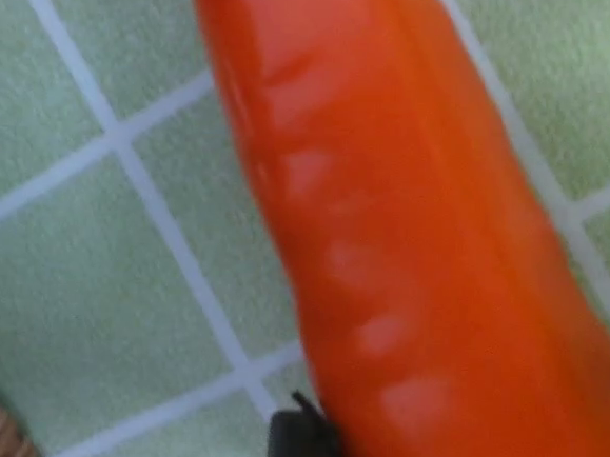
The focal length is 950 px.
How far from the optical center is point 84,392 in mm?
136

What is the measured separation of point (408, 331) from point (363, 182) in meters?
0.017

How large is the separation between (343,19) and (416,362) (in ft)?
0.124

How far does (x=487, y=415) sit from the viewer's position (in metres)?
0.104

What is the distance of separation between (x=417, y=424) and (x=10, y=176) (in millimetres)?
67

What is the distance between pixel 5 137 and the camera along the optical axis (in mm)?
132

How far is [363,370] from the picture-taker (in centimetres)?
10.7

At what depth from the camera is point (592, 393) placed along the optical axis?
0.108 metres

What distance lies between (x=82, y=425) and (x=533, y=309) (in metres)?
0.068

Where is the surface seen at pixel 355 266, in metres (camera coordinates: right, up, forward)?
(0.005, -0.004, 0.105)

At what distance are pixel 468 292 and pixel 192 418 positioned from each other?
0.162 feet

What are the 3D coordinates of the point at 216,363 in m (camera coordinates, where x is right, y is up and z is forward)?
(-0.012, -0.019, 0.133)

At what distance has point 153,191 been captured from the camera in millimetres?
132

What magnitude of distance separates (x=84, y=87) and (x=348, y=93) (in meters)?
0.045

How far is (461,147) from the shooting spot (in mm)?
106

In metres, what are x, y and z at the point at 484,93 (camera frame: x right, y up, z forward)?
(0.020, 0.015, 0.113)

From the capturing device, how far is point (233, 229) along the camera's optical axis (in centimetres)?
13.1

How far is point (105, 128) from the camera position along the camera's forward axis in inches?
5.19
